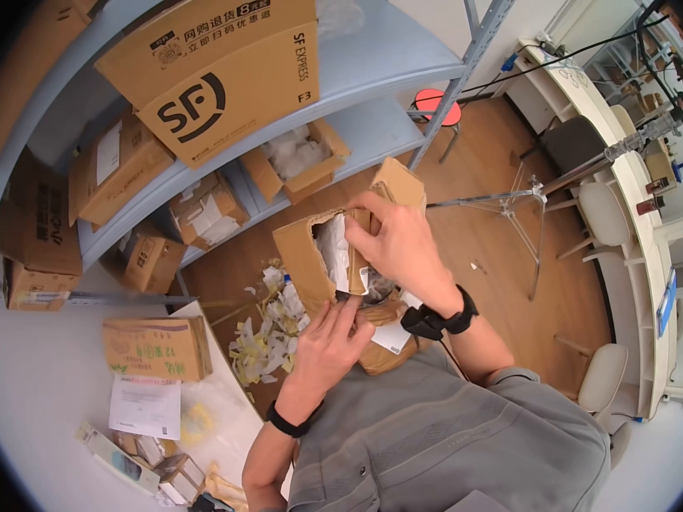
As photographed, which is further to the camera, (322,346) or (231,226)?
(231,226)

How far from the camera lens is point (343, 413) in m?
0.334

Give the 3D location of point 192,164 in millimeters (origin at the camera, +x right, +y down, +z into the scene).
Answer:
(-290, -175, 426)

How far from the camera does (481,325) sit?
30.9 cm

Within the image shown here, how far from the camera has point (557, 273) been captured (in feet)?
4.806

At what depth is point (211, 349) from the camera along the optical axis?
748 millimetres

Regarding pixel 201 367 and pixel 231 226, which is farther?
pixel 231 226

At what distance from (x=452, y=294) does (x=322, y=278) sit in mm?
178

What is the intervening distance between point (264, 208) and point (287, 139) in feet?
0.828

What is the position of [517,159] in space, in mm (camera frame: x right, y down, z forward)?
(1322, -734, 1567)

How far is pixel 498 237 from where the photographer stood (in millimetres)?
1493

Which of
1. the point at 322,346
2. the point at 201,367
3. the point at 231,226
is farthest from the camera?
the point at 231,226

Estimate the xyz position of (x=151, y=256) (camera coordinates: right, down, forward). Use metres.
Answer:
(-0.611, 0.002, 0.684)

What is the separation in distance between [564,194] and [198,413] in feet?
7.986

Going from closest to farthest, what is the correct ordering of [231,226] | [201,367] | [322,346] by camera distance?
[322,346] < [201,367] < [231,226]

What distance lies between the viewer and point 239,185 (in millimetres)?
883

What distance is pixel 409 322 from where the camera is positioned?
32.8 centimetres

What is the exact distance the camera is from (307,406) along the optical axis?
32.3 cm

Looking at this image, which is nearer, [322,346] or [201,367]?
[322,346]

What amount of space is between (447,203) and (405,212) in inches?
58.02

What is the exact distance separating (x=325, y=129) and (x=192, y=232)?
51.0 centimetres

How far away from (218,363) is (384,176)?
0.750 metres

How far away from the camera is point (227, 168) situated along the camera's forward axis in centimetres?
88.1
